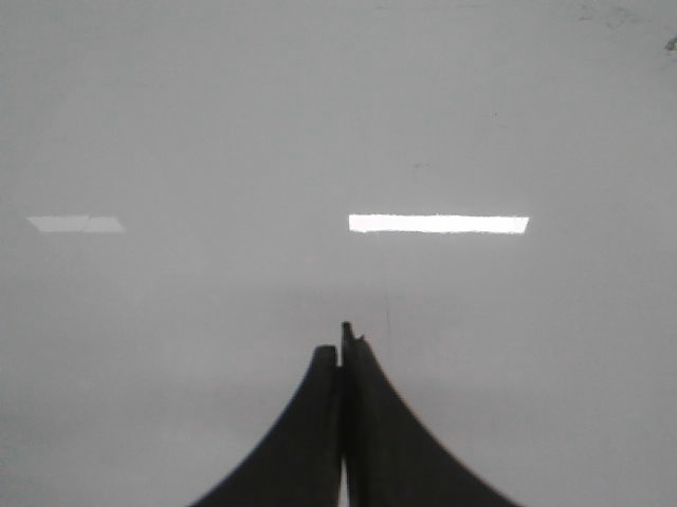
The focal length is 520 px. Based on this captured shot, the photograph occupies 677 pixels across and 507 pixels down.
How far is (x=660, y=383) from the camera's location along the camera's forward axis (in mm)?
297

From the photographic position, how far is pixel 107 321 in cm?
33.7

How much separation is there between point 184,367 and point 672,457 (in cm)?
28.9

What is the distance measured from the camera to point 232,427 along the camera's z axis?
0.32 meters

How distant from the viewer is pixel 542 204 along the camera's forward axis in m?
0.31

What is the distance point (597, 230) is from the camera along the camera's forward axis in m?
0.31

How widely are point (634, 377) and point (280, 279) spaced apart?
212mm

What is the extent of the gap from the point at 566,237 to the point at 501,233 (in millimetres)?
37

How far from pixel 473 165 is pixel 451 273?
66 mm

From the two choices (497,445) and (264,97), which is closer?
(497,445)

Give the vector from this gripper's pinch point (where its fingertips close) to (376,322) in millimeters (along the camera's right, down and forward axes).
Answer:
(22, 18, 200)

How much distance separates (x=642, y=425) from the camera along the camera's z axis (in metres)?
0.30

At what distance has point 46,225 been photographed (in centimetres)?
34.5

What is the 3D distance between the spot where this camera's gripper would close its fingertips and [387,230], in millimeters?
208

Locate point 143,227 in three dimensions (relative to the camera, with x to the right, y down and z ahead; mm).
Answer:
(-123, -9, 336)

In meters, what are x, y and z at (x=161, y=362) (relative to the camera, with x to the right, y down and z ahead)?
(-0.110, 0.077, 0.331)

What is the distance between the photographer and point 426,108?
1.047 feet

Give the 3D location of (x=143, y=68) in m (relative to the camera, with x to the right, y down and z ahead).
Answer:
(-0.125, -0.113, 0.342)

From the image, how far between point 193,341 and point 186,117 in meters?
0.14

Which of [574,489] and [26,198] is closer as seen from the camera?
[574,489]

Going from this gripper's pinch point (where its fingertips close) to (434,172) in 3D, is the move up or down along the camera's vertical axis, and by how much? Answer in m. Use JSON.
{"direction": "up", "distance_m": 0.074}

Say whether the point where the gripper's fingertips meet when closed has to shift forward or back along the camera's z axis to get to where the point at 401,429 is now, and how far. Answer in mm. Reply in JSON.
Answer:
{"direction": "back", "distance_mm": 38}

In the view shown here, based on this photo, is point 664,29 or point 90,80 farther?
point 90,80

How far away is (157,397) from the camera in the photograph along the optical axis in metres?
0.33

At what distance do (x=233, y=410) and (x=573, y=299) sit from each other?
0.21 meters
